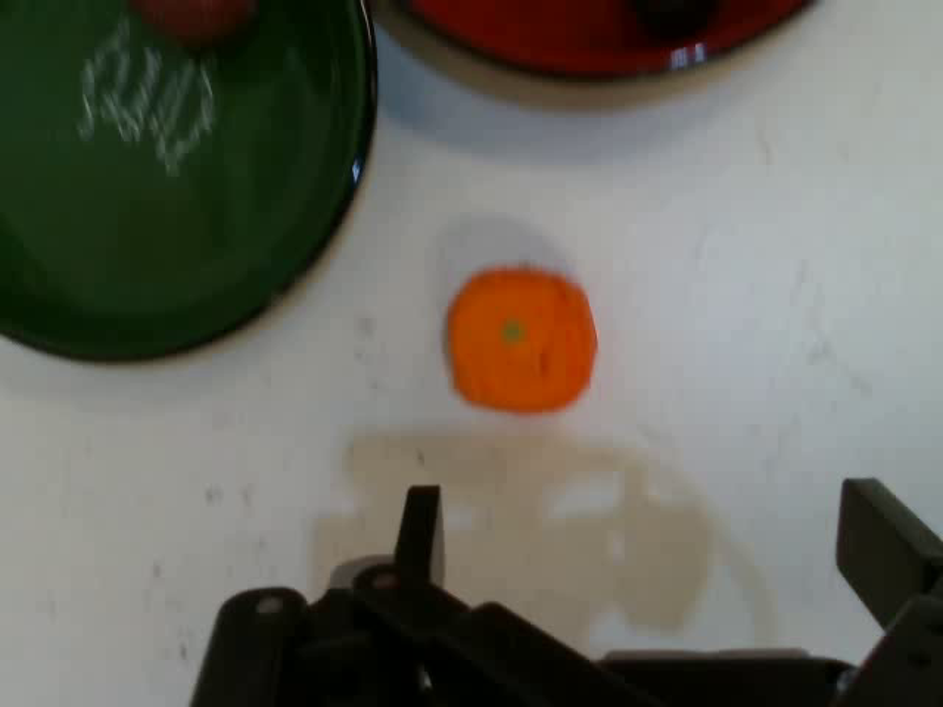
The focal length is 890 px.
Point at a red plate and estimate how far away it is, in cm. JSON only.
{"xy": [562, 37], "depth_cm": 36.5}
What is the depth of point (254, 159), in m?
0.388
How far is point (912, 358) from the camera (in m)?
0.358
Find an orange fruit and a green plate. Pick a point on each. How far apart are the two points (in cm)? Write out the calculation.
Orange fruit: pixel (522, 330), depth ≈ 34.4 cm
Green plate: pixel (179, 183), depth ≈ 39.1 cm
Offset across the image ≈ 16.1 cm
Depth offset = 39.1 − 34.4 = 4.7 cm
Distance = √(offset across the image² + depth offset²) = √(16.1² + 4.7²) = 16.8 cm
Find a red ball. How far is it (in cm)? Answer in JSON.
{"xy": [198, 22], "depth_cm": 36.2}
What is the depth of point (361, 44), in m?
0.359
